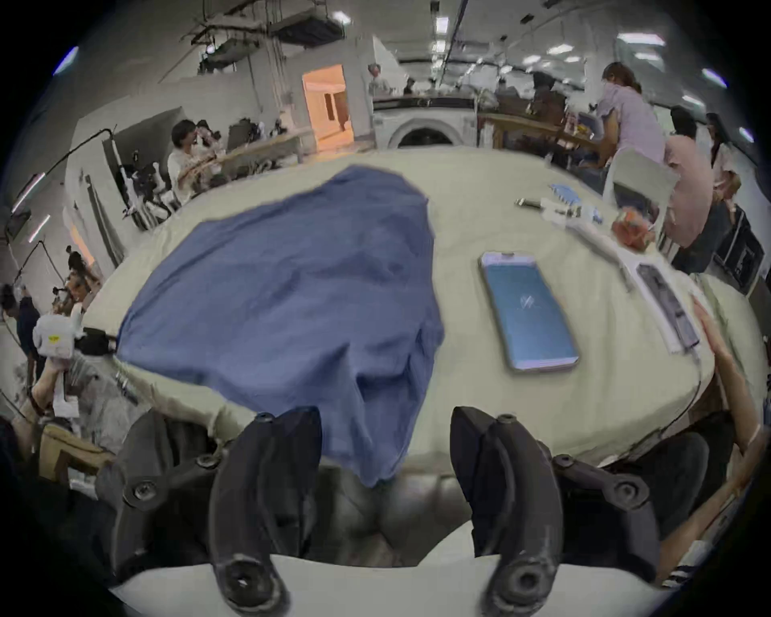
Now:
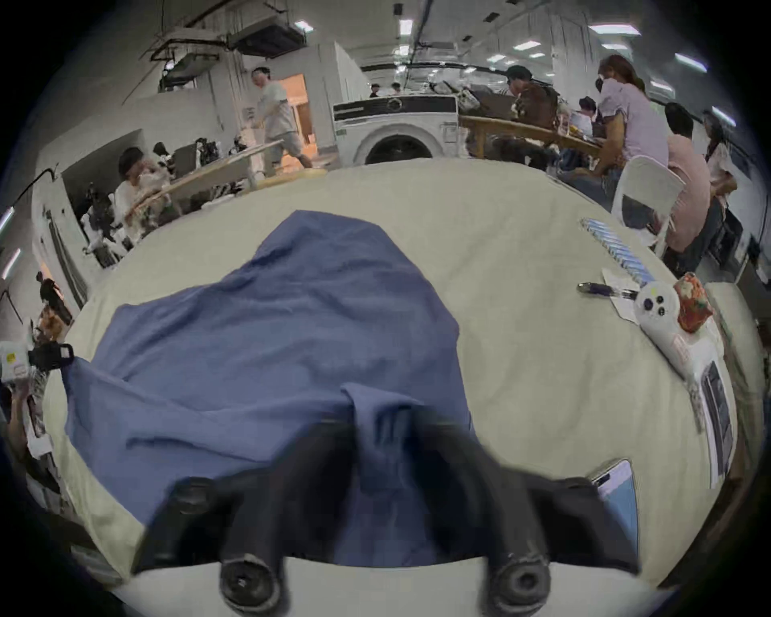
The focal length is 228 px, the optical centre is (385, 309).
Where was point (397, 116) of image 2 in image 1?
[426, 111]
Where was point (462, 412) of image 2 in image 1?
[418, 222]
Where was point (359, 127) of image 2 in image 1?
[393, 118]
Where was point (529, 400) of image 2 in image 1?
[458, 231]
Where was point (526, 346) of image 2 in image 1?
[463, 217]
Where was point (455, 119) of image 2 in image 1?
[474, 116]
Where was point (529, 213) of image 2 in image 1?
[503, 177]
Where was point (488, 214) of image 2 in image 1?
[470, 175]
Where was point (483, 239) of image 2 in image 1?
[459, 184]
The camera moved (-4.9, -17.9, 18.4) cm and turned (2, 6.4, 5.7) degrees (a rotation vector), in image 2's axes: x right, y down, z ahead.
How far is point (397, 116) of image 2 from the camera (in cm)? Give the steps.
Same point in image 1: (426, 111)
Lens distortion: too large to triangulate
Depth ~ 79.9 cm
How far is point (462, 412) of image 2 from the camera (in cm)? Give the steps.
Same point in image 1: (418, 222)
Lens distortion: too large to triangulate
Depth ~ 13.0 cm
